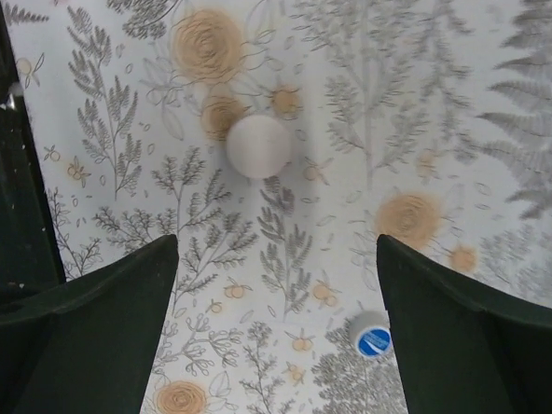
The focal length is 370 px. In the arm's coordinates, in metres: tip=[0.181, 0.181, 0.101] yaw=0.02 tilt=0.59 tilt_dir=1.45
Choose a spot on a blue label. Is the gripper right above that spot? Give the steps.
Blue label: at (375, 341)
Where the gripper would land: (264, 184)
Error right in the image: about 0.078 m
Error up in the image: about -0.117 m
Image right, in the arm's axes = (cos(yaw), sin(yaw)) = (cos(0.02), sin(0.02)) = (1.000, 0.020)
Image up, in the arm's axes = (-sin(yaw), cos(yaw)) = (-0.020, 1.000)
Move = error right * image right + error up * image up = 0.078 * (1.000, 0.020) + (-0.117) * (-0.020, 1.000) = (0.080, -0.115) m
New position = tip + move = (0.181, 0.181) + (0.080, -0.115) = (0.261, 0.066) m
Length of the move = sqrt(0.080^2 + (-0.115)^2) = 0.140 m
Lined up (within 0.02 m)? 0.140 >= 0.02, so no
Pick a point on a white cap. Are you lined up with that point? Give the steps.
White cap: at (258, 143)
Where the gripper would land: (264, 184)
Error right in the image: about -0.003 m
Error up in the image: about 0.026 m
Image right, in the arm's axes = (cos(yaw), sin(yaw)) = (cos(0.02), sin(0.02)) = (1.000, 0.020)
Image up, in the arm's axes = (-sin(yaw), cos(yaw)) = (-0.020, 1.000)
Move = error right * image right + error up * image up = -0.003 * (1.000, 0.020) + 0.026 * (-0.020, 1.000) = (-0.004, 0.026) m
New position = tip + move = (0.181, 0.181) + (-0.004, 0.026) = (0.177, 0.207) m
Length of the move = sqrt((-0.004)^2 + 0.026^2) = 0.026 m
Lined up (within 0.02 m)? 0.026 >= 0.02, so no
